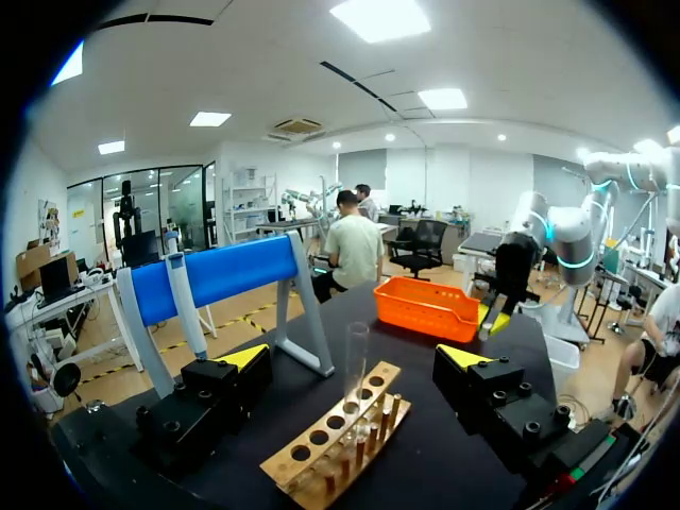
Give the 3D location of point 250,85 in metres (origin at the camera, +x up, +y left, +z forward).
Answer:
(2.168, 1.201, 1.857)

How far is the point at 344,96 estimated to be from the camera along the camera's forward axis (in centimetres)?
249.3

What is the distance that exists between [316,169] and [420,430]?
6427 millimetres

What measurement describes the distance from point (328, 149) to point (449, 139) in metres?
3.082

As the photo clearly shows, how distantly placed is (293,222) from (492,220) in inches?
165.00

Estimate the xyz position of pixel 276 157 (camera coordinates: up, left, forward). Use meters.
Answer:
(2.628, 1.785, 4.838)

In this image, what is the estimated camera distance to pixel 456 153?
4.237 m

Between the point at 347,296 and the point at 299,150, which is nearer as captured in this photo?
the point at 347,296

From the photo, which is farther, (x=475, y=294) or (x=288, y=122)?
(x=288, y=122)

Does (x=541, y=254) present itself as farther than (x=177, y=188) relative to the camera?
No

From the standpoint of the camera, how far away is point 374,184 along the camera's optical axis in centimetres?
572.2

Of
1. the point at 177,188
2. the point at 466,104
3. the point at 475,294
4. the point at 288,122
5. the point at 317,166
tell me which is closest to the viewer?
the point at 475,294

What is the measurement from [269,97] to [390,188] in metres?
3.874

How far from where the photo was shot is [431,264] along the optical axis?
2.501m

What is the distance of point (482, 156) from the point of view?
13.237 feet

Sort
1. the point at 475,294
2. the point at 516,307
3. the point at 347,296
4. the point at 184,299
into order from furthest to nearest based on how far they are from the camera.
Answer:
1. the point at 475,294
2. the point at 516,307
3. the point at 347,296
4. the point at 184,299

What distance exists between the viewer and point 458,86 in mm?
1866

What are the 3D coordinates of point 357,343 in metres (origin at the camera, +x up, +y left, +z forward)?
(-0.074, -0.007, 0.205)

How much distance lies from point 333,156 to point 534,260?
6896mm

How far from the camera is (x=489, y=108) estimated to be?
7.360 feet

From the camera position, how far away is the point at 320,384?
1.265ft

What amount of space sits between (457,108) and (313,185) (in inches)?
169.35

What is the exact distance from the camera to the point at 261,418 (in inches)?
11.50
